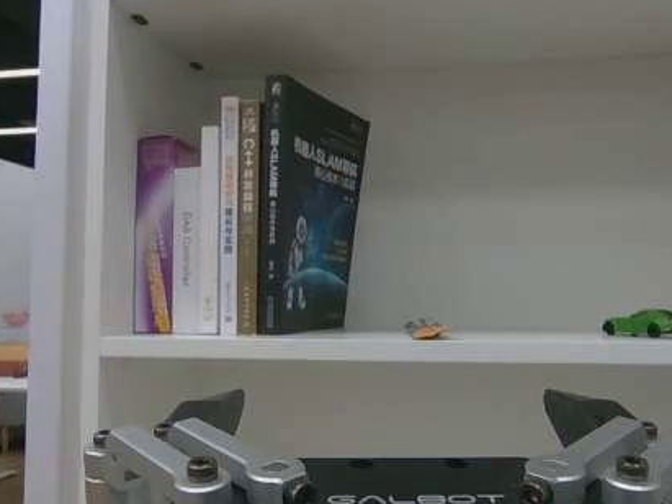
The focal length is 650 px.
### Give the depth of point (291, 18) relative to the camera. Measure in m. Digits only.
0.667

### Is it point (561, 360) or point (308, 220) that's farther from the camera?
point (308, 220)

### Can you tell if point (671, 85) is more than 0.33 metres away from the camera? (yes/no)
Yes

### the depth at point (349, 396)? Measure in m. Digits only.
0.796

